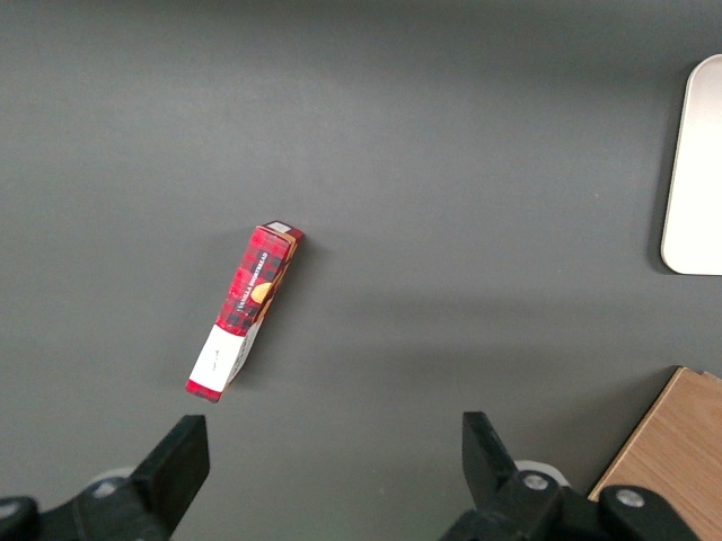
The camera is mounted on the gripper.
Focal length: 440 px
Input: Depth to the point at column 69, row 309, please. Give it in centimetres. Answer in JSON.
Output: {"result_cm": 55.8}
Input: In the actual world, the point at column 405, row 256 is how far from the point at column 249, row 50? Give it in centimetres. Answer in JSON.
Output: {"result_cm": 30.5}
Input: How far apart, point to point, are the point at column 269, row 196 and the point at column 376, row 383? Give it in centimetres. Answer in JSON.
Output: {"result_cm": 28.1}
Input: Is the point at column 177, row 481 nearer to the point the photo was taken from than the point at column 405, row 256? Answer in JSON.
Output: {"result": true}
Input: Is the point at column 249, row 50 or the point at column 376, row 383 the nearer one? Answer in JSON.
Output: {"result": "point at column 249, row 50"}
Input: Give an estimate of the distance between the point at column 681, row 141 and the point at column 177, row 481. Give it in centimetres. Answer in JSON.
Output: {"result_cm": 64.4}
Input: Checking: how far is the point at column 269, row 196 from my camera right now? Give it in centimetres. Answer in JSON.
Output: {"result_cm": 53.6}
